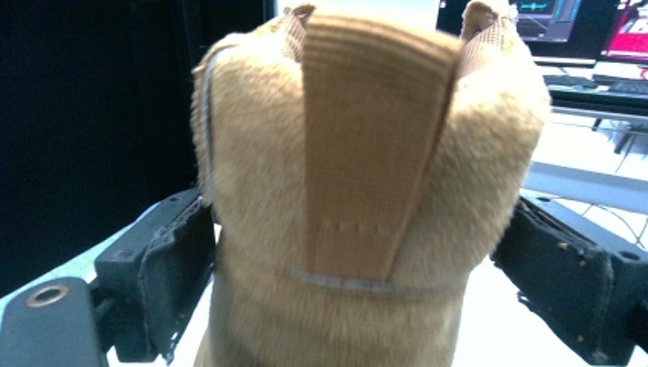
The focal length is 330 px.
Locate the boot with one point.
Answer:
(367, 190)

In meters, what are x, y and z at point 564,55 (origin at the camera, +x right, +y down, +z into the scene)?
(0.927, -0.492, 1.259)

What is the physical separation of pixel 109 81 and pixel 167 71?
0.755ft

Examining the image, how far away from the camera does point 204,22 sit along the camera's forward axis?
4.030 ft

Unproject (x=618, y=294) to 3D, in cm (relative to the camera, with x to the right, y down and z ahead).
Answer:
(5.8, 2.1, 6.4)

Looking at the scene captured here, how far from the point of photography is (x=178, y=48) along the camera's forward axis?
1.23 metres

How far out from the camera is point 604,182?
1.33m

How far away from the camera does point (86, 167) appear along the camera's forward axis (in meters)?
1.06

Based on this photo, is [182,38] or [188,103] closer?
[182,38]

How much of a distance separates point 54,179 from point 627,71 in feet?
6.49

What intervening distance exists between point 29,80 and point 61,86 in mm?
79

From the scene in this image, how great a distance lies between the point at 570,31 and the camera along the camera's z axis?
1.22 m

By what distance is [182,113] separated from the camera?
1360mm

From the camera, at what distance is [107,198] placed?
3.820ft

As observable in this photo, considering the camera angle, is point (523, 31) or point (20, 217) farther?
point (523, 31)

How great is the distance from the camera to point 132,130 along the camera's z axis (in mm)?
1183

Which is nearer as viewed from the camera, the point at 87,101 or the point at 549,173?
the point at 87,101

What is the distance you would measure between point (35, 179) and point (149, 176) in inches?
15.91
